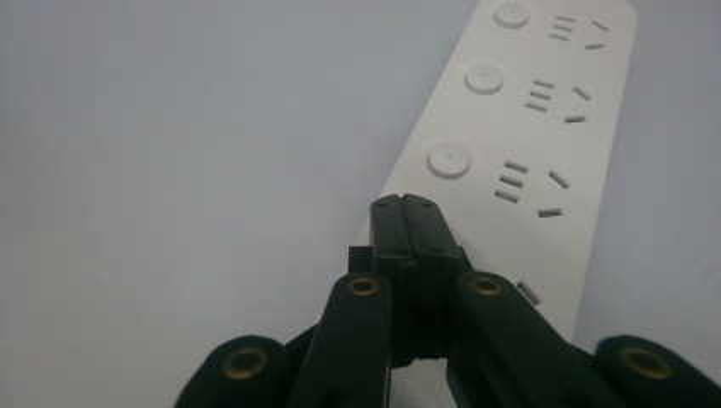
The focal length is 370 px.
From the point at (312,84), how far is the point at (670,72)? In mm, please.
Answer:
179 mm
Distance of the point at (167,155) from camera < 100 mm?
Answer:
nope
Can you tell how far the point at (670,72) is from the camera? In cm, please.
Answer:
18.2 cm
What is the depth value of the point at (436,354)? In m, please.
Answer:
0.078 m
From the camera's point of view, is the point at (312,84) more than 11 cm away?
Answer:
yep
